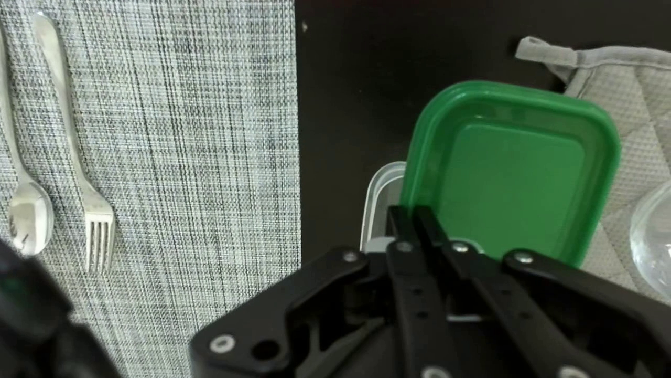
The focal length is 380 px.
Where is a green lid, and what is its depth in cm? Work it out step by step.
Pixel: (516, 178)
Opposite edges: (409, 149), (608, 195)
Apparent size = sqrt((608 - 409)^2 + (195 - 149)^2) = 204 px
Real size ≈ 8.9 cm
Depth = focal length * real size / apparent size = 380 * 8.9 / 204 = 16.6 cm
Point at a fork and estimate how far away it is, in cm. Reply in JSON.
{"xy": [74, 136], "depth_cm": 26.0}
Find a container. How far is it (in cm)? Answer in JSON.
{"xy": [372, 205], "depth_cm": 26.1}
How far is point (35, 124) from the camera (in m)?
0.263
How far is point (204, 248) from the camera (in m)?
0.303
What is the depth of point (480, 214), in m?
0.171
